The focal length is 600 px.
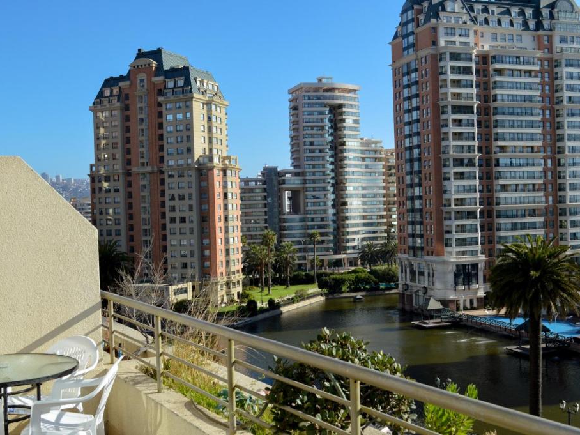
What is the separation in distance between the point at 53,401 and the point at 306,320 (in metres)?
49.3

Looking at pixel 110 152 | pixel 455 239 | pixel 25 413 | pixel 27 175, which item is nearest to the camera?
pixel 25 413

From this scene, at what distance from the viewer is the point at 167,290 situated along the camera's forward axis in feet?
160

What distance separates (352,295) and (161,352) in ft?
210

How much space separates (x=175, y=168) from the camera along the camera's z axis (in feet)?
198

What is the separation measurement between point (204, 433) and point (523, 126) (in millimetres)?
60473

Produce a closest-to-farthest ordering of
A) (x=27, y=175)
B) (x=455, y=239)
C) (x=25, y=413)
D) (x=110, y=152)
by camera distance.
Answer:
(x=25, y=413) → (x=27, y=175) → (x=455, y=239) → (x=110, y=152)

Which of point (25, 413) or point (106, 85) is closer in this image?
point (25, 413)

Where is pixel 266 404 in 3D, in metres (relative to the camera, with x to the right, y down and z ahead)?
(-0.12, 0.95, 3.07)

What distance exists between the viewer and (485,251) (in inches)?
2265

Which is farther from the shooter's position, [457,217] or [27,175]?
[457,217]

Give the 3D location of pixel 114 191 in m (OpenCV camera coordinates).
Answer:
(-18.90, -2.75, 64.53)

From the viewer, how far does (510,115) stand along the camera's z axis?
57.8m

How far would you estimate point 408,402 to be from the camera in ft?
19.6

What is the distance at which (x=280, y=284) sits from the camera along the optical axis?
7280 centimetres

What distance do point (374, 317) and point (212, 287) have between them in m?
16.9

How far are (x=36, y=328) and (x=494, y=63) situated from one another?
5917 centimetres

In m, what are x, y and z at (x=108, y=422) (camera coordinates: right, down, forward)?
(-1.37, 1.55, 4.52)

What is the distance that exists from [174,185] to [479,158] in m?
29.9

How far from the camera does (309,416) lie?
2482 millimetres

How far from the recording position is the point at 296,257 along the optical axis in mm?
74451

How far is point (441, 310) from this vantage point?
50276mm

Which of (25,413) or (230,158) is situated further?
(230,158)
